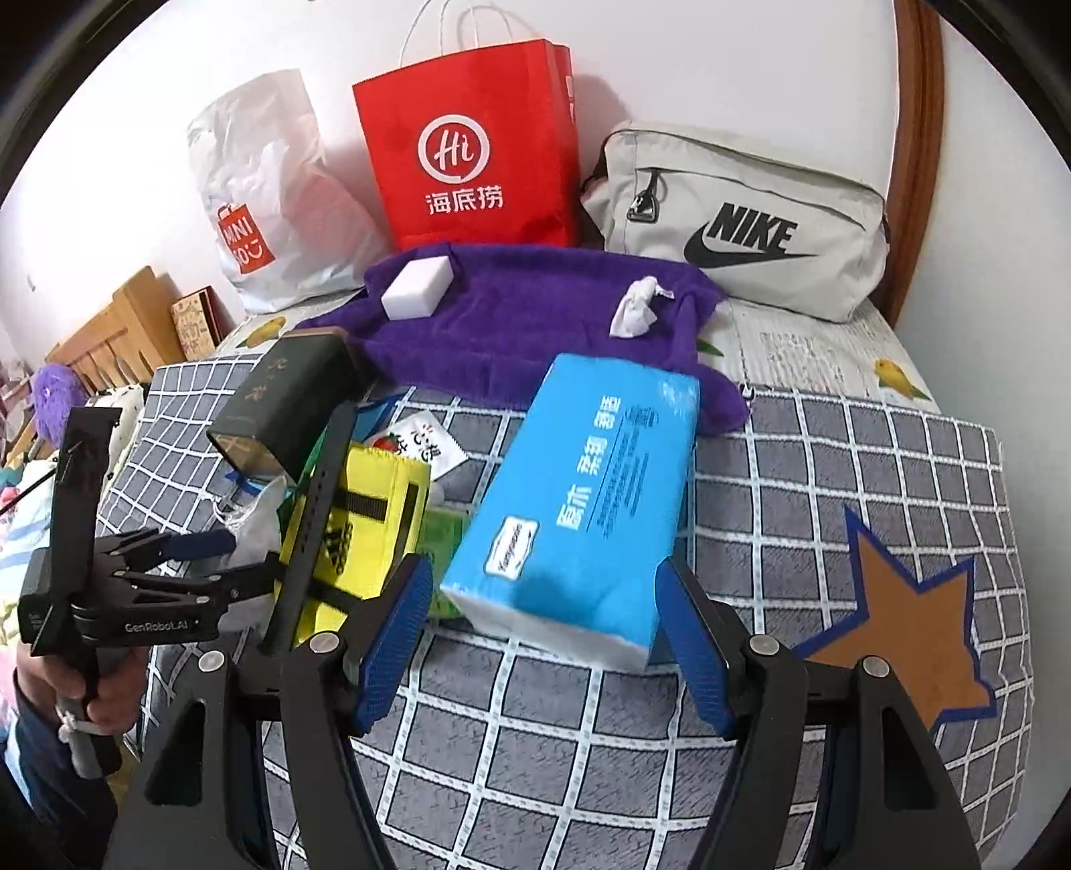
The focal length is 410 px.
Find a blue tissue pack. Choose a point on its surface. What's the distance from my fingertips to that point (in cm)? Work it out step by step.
Where the fingertips would meet: at (547, 568), depth ≈ 12.9 cm
Blue tissue pack: at (590, 496), depth ≈ 17.3 cm
Forward = object depth − fingertip depth = 17.3 − 12.9 = 4.4 cm
Right of the fingertips ≈ 1.8 cm
Down from the fingertips ≈ -1.9 cm
Total distance = √(forward² + right² + down²) = √(4.4² + 1.8² + (-1.9)²) = 5.1 cm
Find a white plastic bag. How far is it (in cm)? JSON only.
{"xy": [268, 195], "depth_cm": 31.8}
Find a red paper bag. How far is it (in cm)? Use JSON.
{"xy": [469, 148], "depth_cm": 34.6}
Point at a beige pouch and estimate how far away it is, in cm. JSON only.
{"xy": [737, 221], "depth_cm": 32.6}
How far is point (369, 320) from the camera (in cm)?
37.3
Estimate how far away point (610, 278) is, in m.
0.393
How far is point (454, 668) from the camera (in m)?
0.180
